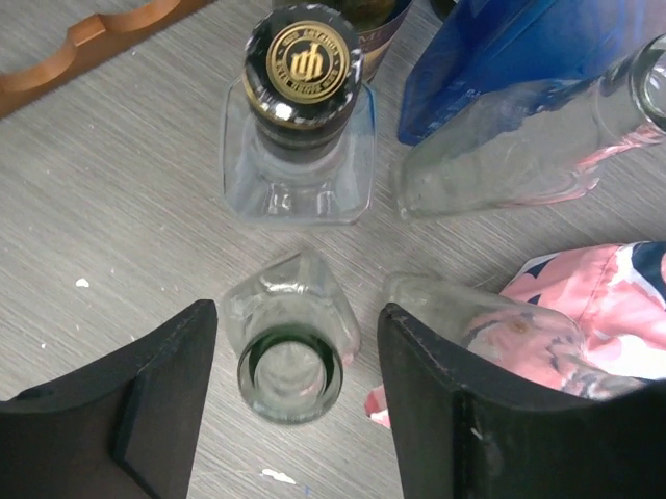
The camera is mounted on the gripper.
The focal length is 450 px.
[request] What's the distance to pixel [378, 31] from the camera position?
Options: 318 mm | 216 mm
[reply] 216 mm
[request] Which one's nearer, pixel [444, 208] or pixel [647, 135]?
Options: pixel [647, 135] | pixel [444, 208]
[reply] pixel [647, 135]
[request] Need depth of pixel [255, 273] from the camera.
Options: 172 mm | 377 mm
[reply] 377 mm
